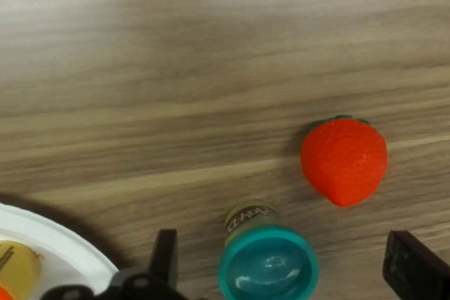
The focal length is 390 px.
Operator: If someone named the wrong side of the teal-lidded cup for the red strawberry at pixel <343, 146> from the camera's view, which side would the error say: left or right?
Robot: Left
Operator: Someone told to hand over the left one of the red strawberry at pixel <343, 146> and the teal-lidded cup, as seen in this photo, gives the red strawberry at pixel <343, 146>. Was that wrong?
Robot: Yes
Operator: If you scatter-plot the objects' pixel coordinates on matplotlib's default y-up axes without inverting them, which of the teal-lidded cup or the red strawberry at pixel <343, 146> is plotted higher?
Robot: The teal-lidded cup
